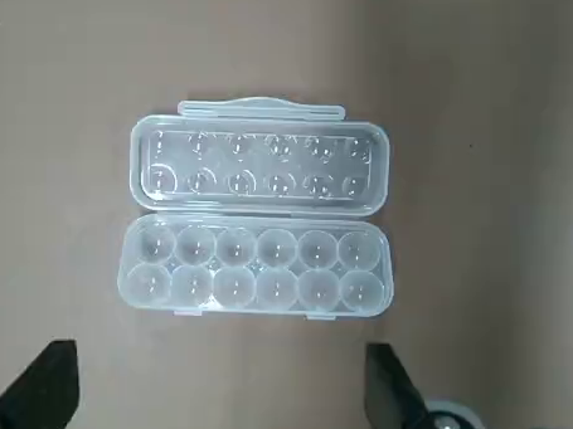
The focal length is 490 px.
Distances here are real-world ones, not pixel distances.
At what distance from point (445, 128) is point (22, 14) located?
0.53 metres

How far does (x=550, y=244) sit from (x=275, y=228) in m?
0.34

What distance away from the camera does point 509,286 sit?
621 mm

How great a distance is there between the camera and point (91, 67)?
56.0cm

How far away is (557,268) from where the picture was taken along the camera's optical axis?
0.62 metres

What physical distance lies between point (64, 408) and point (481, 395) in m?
0.61

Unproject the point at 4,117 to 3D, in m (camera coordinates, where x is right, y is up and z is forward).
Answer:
(-0.341, 0.117, 0.560)

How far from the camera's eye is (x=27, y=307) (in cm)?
58.8

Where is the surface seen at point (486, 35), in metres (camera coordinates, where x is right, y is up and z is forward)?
(0.238, 0.213, 0.588)

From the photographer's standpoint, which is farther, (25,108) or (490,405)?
(490,405)

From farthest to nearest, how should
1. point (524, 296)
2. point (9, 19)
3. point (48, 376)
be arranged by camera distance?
point (524, 296) → point (9, 19) → point (48, 376)

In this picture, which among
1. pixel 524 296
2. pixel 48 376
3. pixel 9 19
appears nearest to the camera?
pixel 48 376

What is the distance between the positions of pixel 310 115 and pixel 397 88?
0.369 feet

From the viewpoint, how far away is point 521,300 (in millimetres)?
624

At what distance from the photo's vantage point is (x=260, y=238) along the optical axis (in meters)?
0.58

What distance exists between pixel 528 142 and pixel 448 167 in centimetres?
10.0

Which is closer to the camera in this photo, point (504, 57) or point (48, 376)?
point (48, 376)

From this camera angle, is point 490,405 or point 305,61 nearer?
point 305,61

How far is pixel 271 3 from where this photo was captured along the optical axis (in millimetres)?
566

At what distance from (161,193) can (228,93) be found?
0.470 ft

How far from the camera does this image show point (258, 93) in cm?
57.7

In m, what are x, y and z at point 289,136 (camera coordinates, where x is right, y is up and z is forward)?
(0.002, 0.093, 0.581)

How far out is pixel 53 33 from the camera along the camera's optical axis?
21.75 inches
